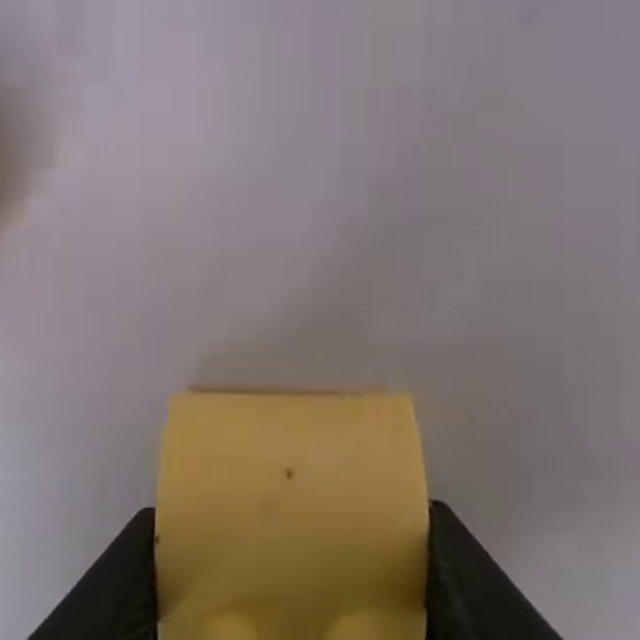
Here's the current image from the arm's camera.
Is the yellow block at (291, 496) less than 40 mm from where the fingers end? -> yes
